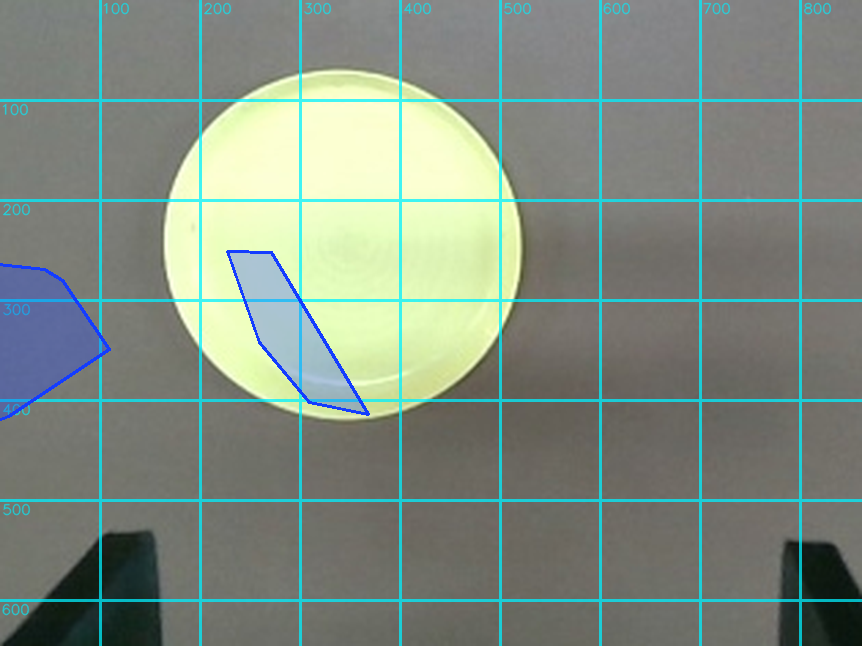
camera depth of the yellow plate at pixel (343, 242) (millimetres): 564
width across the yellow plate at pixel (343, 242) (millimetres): 189
